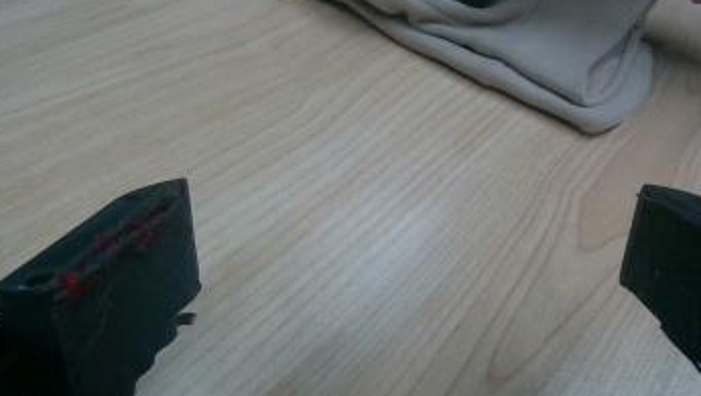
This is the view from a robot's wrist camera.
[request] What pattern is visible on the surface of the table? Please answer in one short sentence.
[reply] The table surface has a light wood-grain pattern of flowing lines.
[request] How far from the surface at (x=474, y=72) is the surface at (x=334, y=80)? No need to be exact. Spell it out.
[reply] sixty-nine millimetres
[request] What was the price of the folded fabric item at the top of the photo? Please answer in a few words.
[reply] The photo cannot tell its price.
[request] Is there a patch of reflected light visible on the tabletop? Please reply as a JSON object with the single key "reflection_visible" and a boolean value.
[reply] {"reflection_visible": true}
